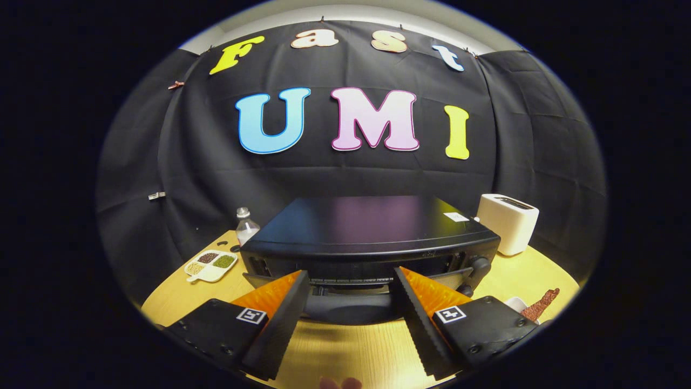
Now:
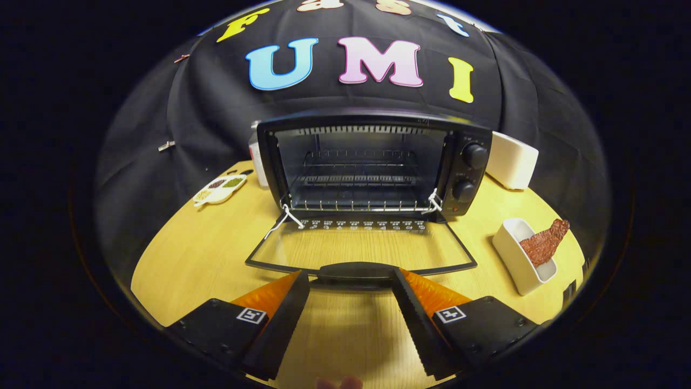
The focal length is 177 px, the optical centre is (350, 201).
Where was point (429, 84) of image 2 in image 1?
[425, 144]
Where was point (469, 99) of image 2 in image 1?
[465, 155]
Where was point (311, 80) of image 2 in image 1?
[302, 144]
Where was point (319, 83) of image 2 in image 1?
[311, 148]
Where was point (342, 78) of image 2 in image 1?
[335, 144]
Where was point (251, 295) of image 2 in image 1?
on the gripper
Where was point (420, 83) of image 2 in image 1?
[416, 146]
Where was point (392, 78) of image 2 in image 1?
[387, 141]
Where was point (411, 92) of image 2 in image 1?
[406, 157]
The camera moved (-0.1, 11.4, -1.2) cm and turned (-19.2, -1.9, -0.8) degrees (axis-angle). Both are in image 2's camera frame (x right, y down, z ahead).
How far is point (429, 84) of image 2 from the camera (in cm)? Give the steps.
In image 1: (425, 144)
Lens distortion: too large to triangulate
Depth by eye ~ 54.0 cm
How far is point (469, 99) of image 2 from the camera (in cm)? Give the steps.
In image 1: (465, 155)
Lens distortion: too large to triangulate
Depth by eye ~ 56.6 cm
